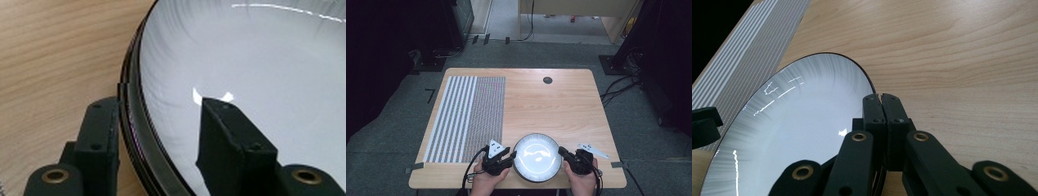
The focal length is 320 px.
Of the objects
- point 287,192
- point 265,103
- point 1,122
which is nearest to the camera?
point 287,192

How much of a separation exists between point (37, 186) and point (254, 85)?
0.157m

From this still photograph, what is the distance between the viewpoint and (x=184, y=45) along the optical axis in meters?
0.182

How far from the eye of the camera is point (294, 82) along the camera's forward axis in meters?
0.208

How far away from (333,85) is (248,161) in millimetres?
164

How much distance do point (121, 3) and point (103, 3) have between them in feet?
0.042

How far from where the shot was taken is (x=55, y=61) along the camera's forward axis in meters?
0.178

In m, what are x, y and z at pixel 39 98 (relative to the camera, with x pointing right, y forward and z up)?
(-0.070, 0.162, 0.000)

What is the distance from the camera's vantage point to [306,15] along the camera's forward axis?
0.217 m

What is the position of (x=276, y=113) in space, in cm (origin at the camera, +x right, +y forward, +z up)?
(5.9, 19.5, -0.9)

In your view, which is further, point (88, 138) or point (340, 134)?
point (340, 134)

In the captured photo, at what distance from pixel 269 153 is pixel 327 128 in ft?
0.468

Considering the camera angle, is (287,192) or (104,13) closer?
(287,192)

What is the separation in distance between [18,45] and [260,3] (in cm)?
14.8

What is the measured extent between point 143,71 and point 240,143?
0.083 meters

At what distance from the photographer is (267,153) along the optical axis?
0.075m

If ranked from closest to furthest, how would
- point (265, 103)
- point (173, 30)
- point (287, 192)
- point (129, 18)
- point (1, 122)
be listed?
point (287, 192) < point (1, 122) < point (173, 30) < point (265, 103) < point (129, 18)

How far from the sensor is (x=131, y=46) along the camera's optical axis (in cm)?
14.2

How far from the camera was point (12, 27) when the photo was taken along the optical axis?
181 millimetres

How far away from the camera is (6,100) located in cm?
15.5

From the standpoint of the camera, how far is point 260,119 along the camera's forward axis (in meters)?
0.190

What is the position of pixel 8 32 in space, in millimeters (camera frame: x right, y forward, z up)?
(-96, 179, 39)

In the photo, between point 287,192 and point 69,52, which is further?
point 69,52
